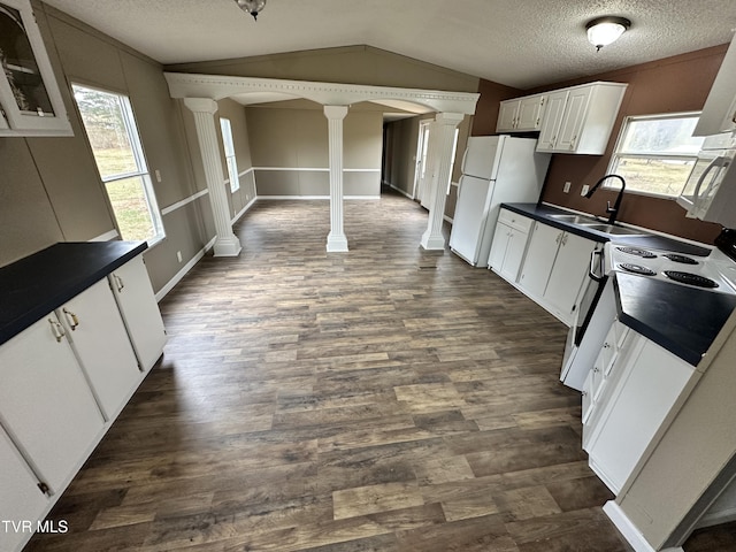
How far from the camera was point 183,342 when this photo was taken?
2.54 meters

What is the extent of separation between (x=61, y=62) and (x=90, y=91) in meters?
0.35

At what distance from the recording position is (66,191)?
2062 millimetres

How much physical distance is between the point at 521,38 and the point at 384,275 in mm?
2842

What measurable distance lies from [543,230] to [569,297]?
775 mm

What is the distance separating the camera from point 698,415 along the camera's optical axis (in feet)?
3.44

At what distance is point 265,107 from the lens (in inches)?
288

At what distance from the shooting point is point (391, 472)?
5.23 ft

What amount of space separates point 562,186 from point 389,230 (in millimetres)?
2938

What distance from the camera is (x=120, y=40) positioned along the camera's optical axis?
270 cm

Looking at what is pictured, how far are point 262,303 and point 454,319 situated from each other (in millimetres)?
2060

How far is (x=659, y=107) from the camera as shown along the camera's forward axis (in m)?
2.66

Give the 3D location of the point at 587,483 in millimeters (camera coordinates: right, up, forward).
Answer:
(1184, -1122, 1569)

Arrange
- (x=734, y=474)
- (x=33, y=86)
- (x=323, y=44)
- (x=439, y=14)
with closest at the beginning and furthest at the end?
(x=734, y=474) → (x=33, y=86) → (x=439, y=14) → (x=323, y=44)

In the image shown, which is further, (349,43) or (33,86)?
(349,43)

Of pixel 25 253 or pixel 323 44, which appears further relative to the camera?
pixel 323 44

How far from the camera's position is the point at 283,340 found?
2590mm

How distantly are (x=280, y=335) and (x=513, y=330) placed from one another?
224 cm

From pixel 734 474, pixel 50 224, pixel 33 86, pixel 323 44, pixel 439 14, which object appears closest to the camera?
pixel 734 474

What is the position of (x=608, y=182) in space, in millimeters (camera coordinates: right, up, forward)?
(2619, 1019, 3156)

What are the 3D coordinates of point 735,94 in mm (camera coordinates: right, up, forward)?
(1771, 873, 1399)

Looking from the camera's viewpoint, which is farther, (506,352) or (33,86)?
(506,352)

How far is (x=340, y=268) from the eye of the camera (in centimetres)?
408
